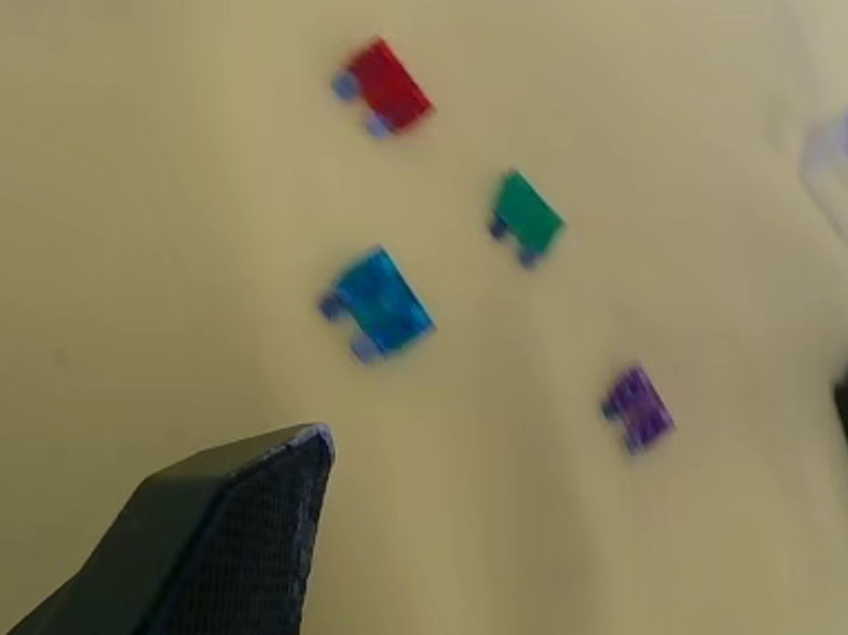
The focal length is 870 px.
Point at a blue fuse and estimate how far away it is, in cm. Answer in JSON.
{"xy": [374, 294], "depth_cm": 16.7}
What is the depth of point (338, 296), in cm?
16.4
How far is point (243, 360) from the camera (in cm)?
14.7
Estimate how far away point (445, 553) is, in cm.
16.2
